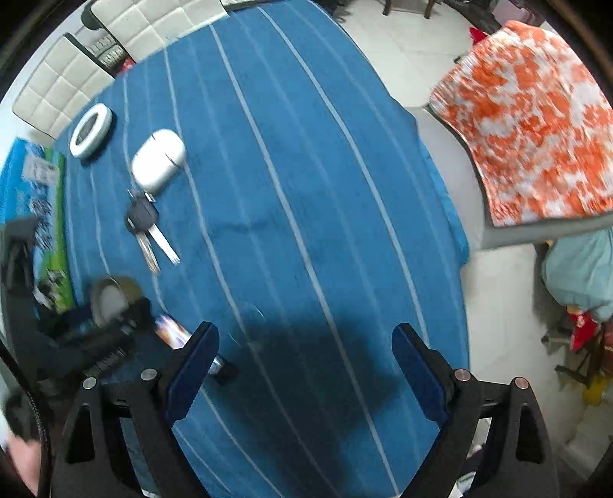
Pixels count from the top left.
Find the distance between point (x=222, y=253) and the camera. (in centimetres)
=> Somewhere near 15.9 cm.
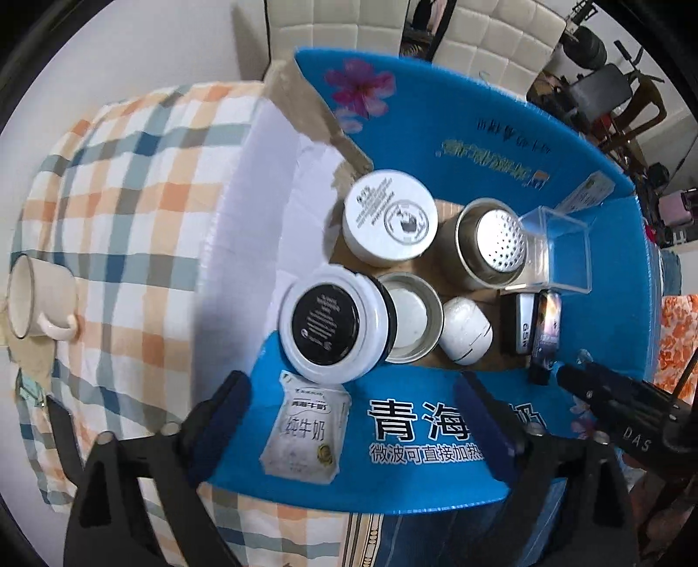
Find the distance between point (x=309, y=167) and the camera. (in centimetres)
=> Somewhere near 16.8 cm.
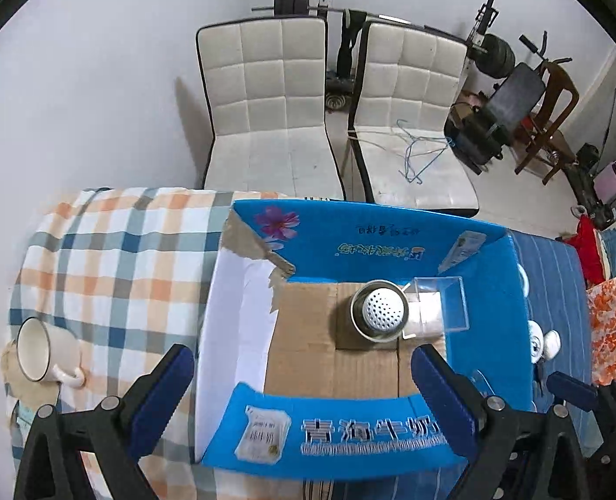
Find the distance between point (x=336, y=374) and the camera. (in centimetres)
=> Somewhere near 28.7 cm.
